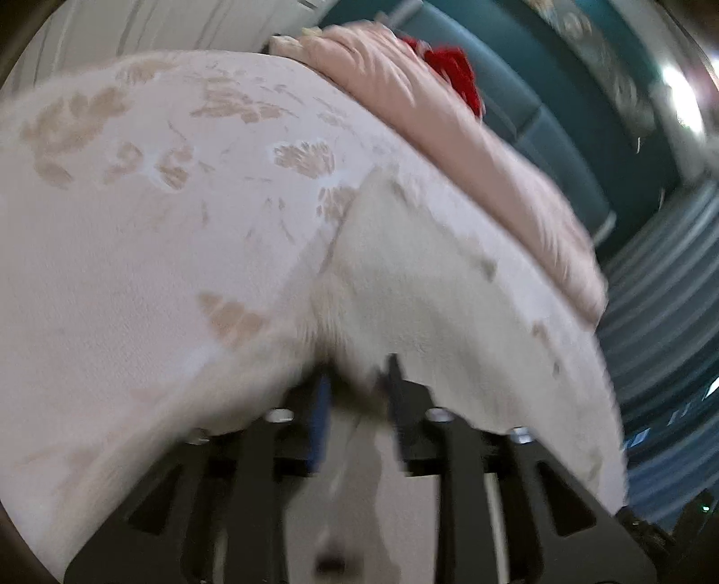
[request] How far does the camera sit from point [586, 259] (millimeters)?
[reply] 1010 mm
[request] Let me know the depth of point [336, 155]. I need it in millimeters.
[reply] 269 mm
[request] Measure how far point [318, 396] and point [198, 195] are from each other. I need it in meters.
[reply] 0.126 m
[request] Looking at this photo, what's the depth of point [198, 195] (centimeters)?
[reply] 13.0 cm
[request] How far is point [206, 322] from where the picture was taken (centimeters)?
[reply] 10.1 cm
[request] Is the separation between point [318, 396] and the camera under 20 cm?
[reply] yes
